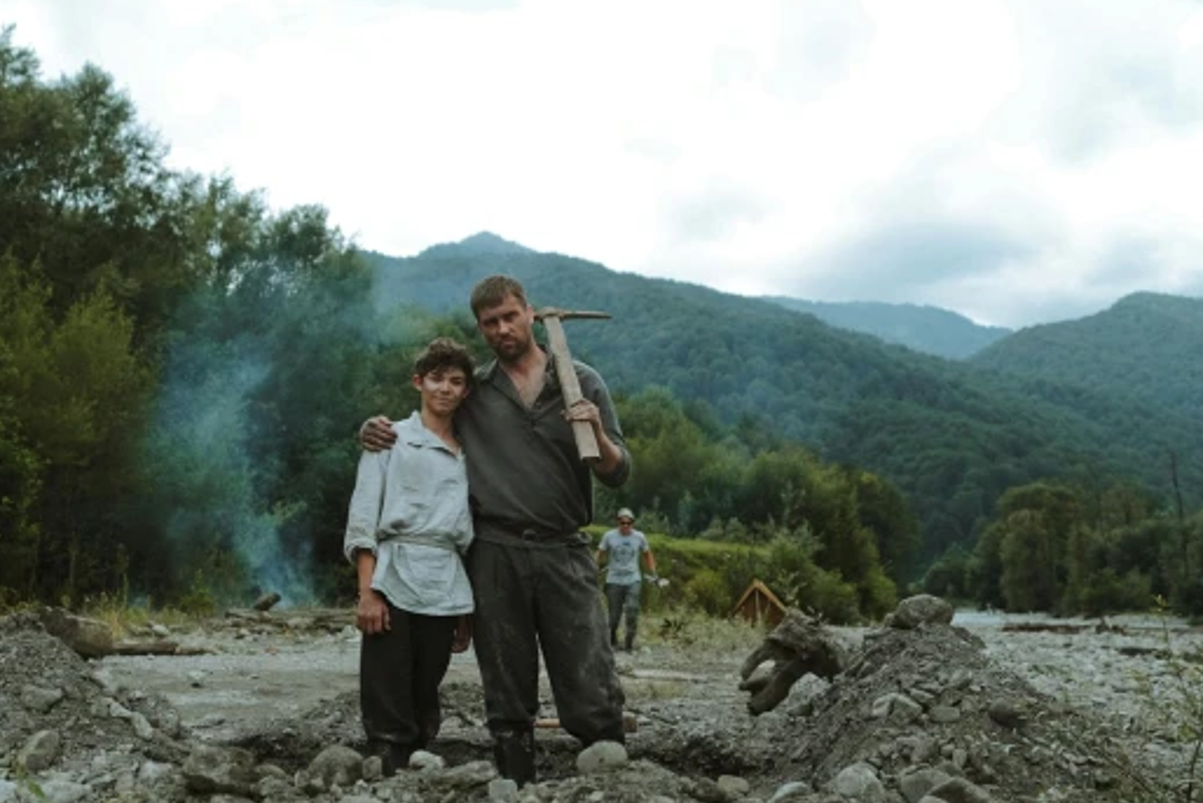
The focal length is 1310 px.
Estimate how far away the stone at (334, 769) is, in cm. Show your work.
Opposite edges: (305, 770), (362, 770)
True size ≈ 21.4 cm
Size in pixels = 362 − 305 = 57 px
Distance = focal length × true size ÷ size in pixels = 1310 × 21.4 ÷ 57 = 491.8 cm
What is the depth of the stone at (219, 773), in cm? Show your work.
Opposite edges: (181, 769), (258, 773)
True size ≈ 28.9 cm
Size in pixels = √((258 − 181)² + (773 − 769)²) = 77 px
Distance = focal length × true size ÷ size in pixels = 1310 × 28.9 ÷ 77 = 491.7 cm
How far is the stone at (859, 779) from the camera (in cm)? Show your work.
Opposite edges: (828, 783), (882, 783)
True size ≈ 23.2 cm
Size in pixels = 882 − 828 = 54 px
Distance = focal length × true size ÷ size in pixels = 1310 × 23.2 ÷ 54 = 562.8 cm
